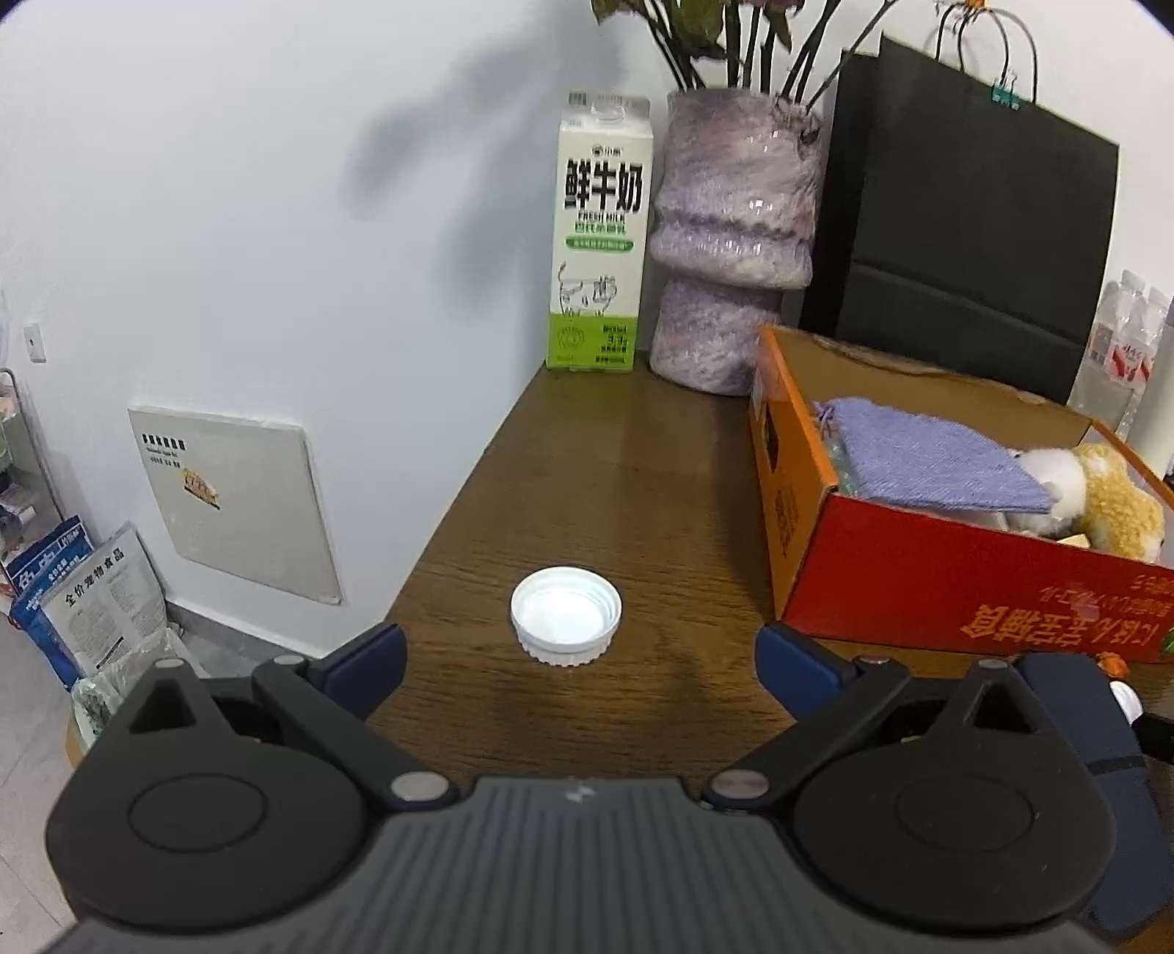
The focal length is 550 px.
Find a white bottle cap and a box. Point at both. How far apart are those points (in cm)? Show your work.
White bottle cap: pixel (564, 610), depth ≈ 20.2 cm
Box: pixel (605, 133), depth ≈ 34.7 cm
Offset in the image plane ≈ 31.2 cm
Depth offset = 34.7 - 20.2 = 14.5 cm
Straight-line distance = √(offset in the image plane² + depth offset²) = √(31.2² + 14.5²) = 34.4 cm
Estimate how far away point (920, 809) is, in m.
0.047
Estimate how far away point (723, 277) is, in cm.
36.3
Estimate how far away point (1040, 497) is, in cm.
17.7
